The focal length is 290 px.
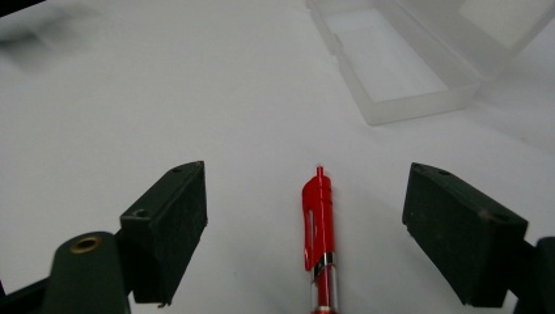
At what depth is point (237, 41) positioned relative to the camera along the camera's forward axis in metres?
0.29

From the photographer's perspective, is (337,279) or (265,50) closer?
(337,279)

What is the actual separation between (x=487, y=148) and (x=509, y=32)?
3.01 inches

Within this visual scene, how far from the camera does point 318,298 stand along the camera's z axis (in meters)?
0.12

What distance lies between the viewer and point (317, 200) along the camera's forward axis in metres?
0.15

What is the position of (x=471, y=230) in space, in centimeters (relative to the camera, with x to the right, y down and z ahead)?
(4.8, 1.8, 7.0)

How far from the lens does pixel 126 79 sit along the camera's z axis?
26.8cm

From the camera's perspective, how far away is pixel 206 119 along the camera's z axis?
21.5cm

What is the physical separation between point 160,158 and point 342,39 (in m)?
0.19

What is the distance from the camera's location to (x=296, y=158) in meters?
0.18

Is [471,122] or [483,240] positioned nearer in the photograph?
[483,240]

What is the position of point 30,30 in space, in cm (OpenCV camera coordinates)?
(-32.9, -16.8, 37.8)

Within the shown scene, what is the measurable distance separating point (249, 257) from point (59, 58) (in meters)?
0.33

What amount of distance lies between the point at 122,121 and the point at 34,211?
8.5cm

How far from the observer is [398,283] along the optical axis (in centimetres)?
12.7

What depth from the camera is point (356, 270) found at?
0.433 ft

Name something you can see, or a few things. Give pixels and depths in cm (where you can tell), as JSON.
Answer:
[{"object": "red pen", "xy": [318, 223], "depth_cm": 14.0}, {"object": "clear plastic box", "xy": [399, 62]}]

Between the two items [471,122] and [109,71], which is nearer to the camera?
[471,122]
